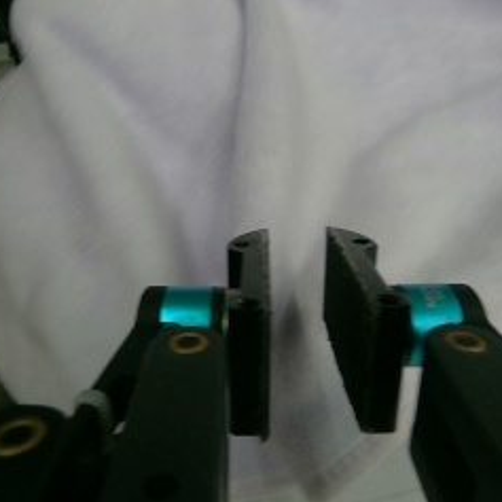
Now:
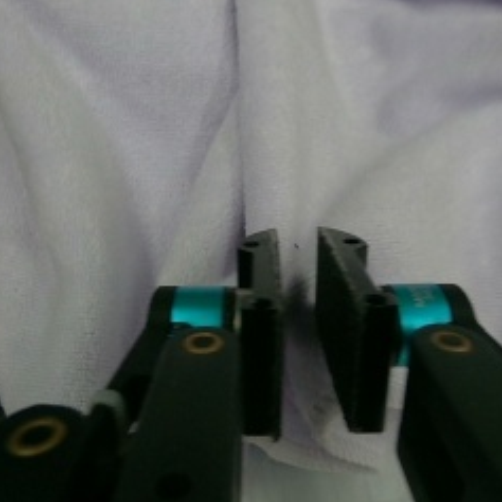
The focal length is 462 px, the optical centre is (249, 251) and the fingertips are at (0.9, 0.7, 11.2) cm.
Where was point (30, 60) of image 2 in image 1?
[82, 89]
